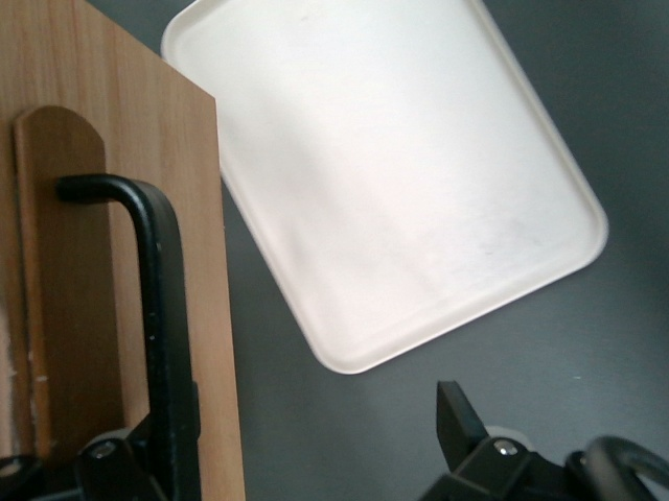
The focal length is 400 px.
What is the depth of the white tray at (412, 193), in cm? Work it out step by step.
Actual size ~ 27.9 cm
Edges: (240, 208), (519, 69)
Size in the image = sqrt((519 - 240)**2 + (208 - 69)**2) = 312 px
Depth = focal length * actual size / size in the image = 400 * 27.9 / 312 = 35.8 cm
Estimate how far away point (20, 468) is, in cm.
8.9
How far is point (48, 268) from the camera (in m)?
0.114
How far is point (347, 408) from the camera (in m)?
0.380
